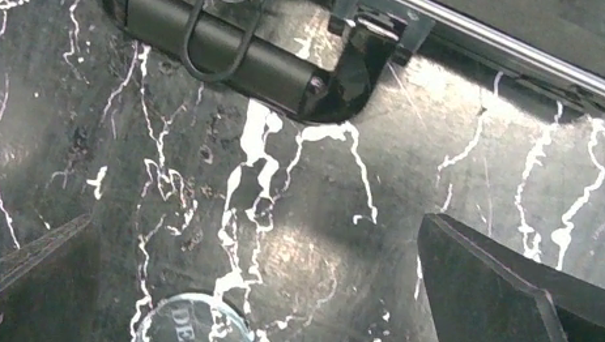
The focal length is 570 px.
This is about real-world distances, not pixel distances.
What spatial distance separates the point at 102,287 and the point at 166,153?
7.6 centimetres

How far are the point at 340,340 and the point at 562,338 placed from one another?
19.3 cm

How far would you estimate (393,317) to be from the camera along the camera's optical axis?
26.2 cm

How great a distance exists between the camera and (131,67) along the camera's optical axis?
0.877 feet

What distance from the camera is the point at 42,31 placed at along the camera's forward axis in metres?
0.271

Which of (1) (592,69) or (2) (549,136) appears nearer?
(1) (592,69)

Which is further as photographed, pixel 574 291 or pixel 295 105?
pixel 295 105

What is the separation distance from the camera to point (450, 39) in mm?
219

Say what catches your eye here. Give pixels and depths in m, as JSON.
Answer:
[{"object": "carry handle", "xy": [237, 55], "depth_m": 0.234}]

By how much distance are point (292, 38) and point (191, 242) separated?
0.352 feet

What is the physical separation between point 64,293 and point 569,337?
0.313 feet

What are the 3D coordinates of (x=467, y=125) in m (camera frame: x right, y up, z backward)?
(0.072, 0.020, -0.252)

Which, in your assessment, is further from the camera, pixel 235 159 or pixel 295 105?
pixel 235 159

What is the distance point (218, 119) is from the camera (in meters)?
0.264

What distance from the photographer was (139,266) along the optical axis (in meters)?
0.275

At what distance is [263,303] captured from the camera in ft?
0.882

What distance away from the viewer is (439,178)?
0.837ft

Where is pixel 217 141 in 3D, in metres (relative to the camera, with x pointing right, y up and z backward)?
(-0.040, 0.014, -0.265)
